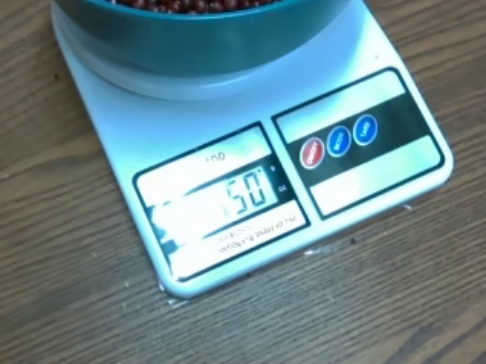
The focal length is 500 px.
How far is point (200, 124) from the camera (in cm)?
23.8
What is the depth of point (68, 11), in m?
0.187
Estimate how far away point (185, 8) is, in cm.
21.2
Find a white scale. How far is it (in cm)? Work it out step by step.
Location: (262, 155)
Endpoints: (108, 158), (387, 38)
Size in the image = sqrt((387 - 108)^2 + (158 - 38)^2) = 304 px
True size: about 15.0 cm
Distance = focal length * true size / size in the image = 500 * 15.0 / 304 = 24.7 cm
